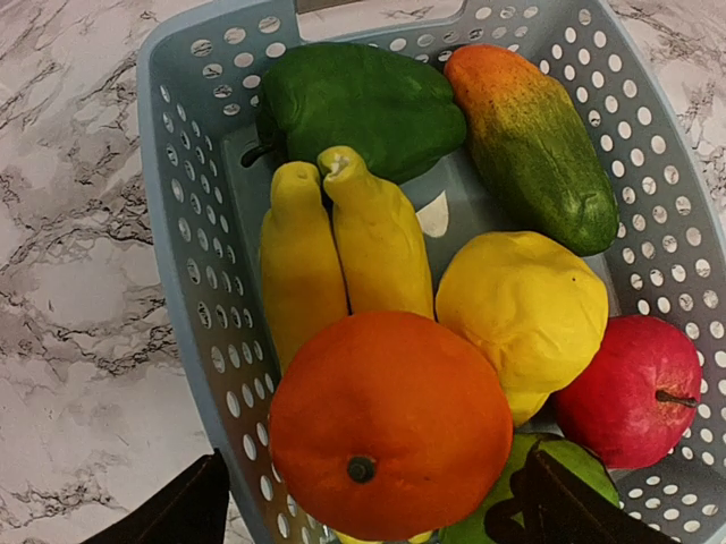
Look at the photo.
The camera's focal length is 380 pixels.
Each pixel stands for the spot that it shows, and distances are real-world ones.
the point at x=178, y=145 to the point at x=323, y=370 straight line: 10.1 cm.
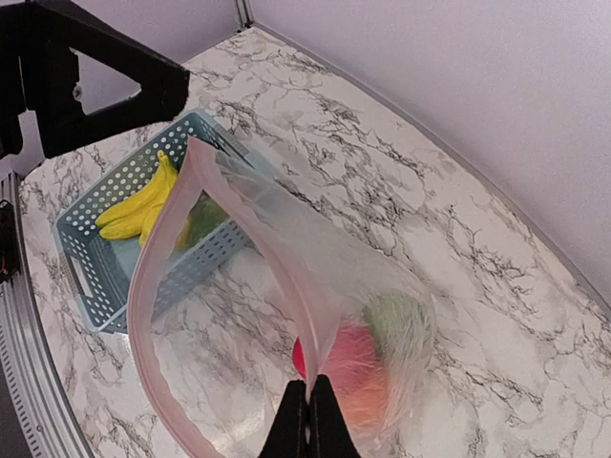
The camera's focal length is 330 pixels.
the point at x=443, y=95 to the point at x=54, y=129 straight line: 49.8 cm.
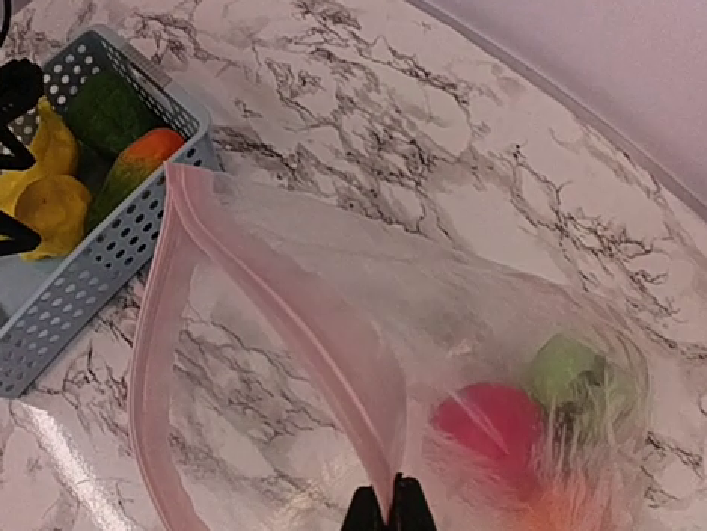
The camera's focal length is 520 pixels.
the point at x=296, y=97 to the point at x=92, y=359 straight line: 29.2 cm.
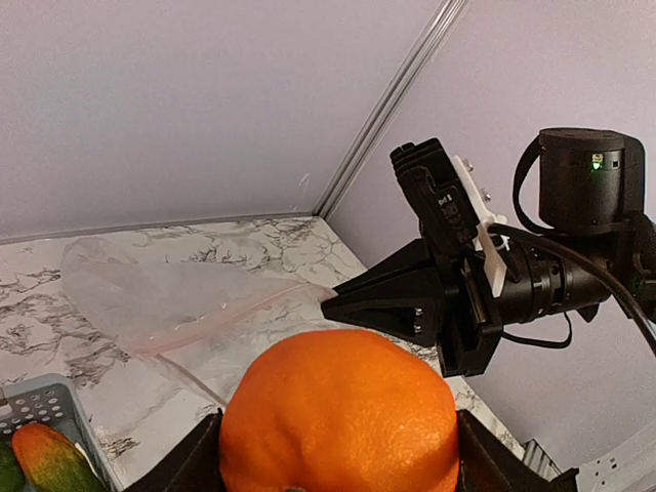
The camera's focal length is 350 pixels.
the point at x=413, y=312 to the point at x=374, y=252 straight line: 58.4 cm.
